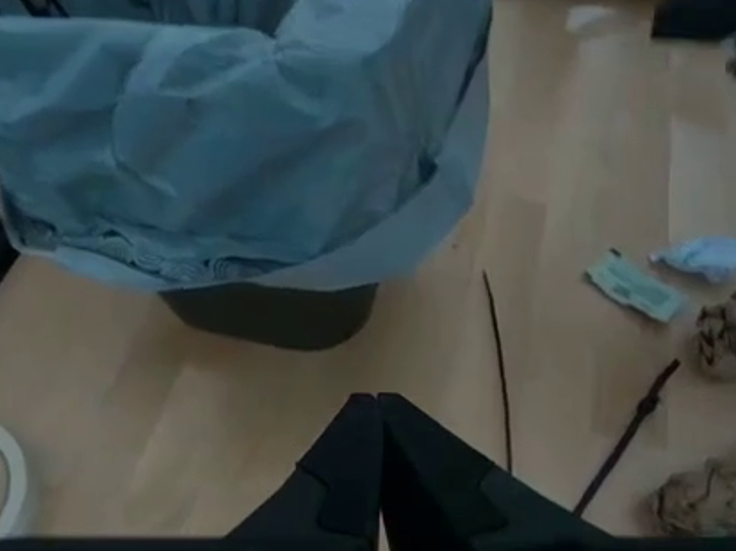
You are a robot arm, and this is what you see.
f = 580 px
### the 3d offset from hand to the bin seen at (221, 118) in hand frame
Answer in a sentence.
To land the fingertips on the bin, translate the gripper 4.6cm left, 5.3cm up and 10.1cm forward.

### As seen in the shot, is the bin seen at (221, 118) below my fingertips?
No.

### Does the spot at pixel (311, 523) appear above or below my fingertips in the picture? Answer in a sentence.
In the picture, the spot at pixel (311, 523) is below the fingertips.

